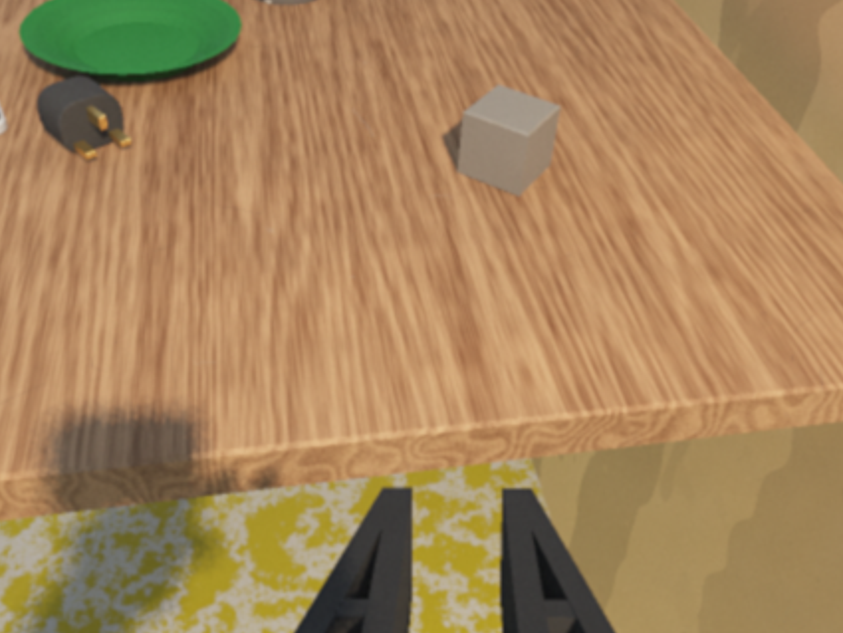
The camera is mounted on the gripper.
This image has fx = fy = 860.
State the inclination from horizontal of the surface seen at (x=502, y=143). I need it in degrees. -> 90°
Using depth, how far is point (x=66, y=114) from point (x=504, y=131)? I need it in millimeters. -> 249 mm
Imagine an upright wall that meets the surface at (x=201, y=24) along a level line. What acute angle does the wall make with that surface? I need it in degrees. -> 62°
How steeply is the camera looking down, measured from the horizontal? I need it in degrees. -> 42°
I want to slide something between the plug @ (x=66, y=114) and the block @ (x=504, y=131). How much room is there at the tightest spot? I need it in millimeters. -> 195 mm
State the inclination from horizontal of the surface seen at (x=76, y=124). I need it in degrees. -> 90°
